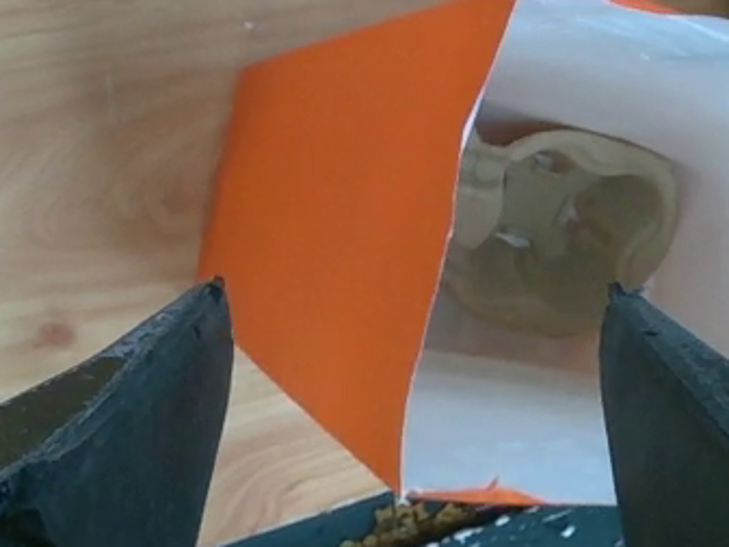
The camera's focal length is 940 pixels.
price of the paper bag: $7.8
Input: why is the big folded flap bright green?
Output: it isn't green, the flap is orange.
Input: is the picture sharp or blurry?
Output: blurry
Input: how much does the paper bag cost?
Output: $7.8
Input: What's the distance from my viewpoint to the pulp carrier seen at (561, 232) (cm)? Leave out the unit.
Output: 38.2
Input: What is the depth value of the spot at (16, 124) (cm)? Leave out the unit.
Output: 39.9
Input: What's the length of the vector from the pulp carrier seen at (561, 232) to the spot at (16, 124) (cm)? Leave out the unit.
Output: 23.3
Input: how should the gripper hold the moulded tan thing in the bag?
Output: gently, by its rim
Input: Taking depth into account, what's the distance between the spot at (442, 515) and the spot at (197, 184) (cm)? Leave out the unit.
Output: 21.7
